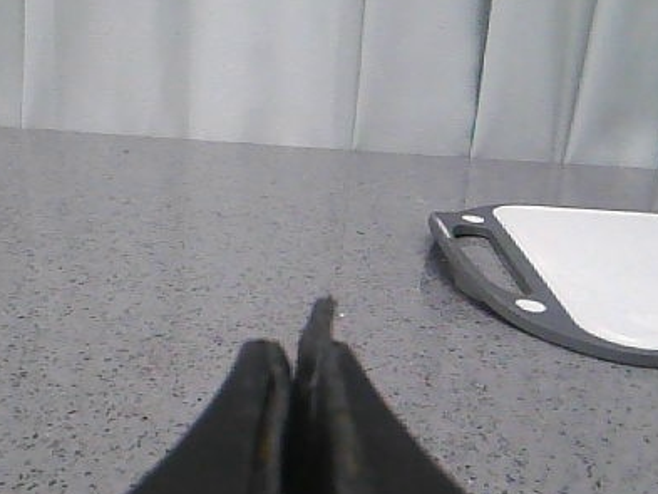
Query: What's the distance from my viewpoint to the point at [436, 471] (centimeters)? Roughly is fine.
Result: 9 cm
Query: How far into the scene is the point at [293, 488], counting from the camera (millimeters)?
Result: 112 mm
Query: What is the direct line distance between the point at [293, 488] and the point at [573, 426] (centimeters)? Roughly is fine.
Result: 25 cm
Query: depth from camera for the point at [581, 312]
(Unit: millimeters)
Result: 435 mm
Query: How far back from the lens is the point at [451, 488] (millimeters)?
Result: 83 mm
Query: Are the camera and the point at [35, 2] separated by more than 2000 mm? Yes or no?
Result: No
